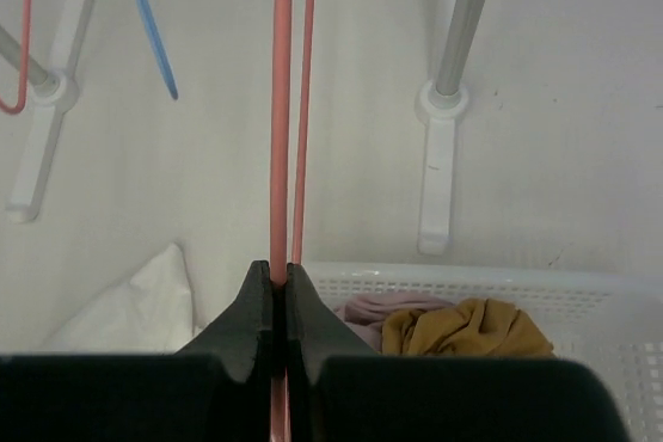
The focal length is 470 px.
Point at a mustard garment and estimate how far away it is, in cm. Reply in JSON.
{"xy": [480, 327], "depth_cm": 38.2}
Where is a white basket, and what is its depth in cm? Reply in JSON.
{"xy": [600, 320], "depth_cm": 42.9}
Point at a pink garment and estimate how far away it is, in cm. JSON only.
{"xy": [367, 312], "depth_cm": 42.7}
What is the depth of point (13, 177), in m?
0.607
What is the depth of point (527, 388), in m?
0.032
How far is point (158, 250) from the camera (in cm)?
55.1
